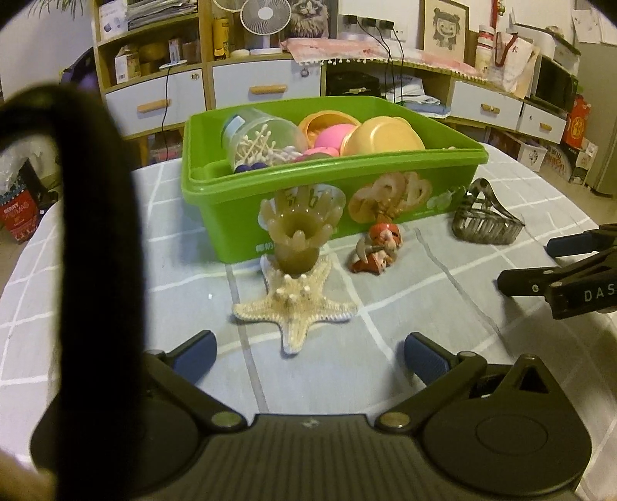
Depth-wise, how much farther is the surface at x=370, y=86 than the surface at x=246, y=259? A rough figure will do. Use a full sentence.
Answer:
The depth gap between the surface at x=246, y=259 and the farther surface at x=370, y=86 is 64 centimeters.
Depth-wise, how much farther is the surface at x=143, y=238 than the surface at x=311, y=259? A rough figure will do. Use a full sentence.
Answer:
The depth gap between the surface at x=311, y=259 and the farther surface at x=143, y=238 is 3 centimeters.
Depth-wise, how much farther is the surface at x=520, y=196 than the surface at x=132, y=438? A rough figure will do. Use a full sentence.
Answer:
The depth gap between the surface at x=132, y=438 and the farther surface at x=520, y=196 is 24 centimeters.
